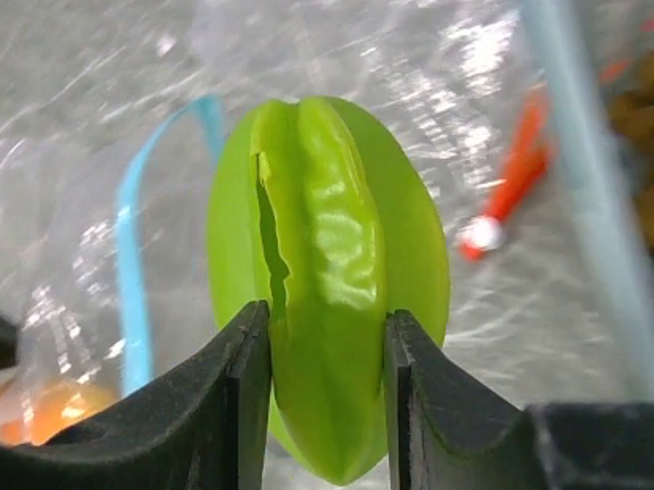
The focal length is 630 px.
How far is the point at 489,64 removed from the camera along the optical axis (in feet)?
1.148

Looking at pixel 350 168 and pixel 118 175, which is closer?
pixel 350 168

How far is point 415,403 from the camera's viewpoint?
94 mm

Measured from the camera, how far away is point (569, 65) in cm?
16.4

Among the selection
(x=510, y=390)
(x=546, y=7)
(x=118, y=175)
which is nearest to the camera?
(x=546, y=7)

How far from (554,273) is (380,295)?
202 millimetres

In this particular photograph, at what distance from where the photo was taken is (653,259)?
0.804 ft

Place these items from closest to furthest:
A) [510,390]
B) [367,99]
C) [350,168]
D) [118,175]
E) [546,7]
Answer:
[350,168] → [546,7] → [510,390] → [367,99] → [118,175]

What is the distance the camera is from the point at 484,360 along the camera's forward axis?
321 mm

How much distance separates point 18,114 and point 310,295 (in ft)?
1.356

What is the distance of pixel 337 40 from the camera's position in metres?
0.389

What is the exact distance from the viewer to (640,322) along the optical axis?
0.483 ft

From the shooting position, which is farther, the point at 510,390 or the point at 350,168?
the point at 510,390

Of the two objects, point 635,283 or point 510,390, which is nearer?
point 635,283

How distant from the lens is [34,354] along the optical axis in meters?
0.412

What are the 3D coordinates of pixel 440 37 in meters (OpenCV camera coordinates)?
(0.067, -0.123, 0.364)

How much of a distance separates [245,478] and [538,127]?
0.241 m

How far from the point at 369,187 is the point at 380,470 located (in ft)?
0.718

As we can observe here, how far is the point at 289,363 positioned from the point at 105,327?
0.296 m

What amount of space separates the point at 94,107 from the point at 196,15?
0.320ft

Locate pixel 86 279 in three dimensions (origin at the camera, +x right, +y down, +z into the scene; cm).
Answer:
(-16.0, 2.3, 42.2)

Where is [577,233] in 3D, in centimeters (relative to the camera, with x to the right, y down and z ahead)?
(12.9, -0.6, 31.6)

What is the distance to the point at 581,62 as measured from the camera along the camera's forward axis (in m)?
0.164
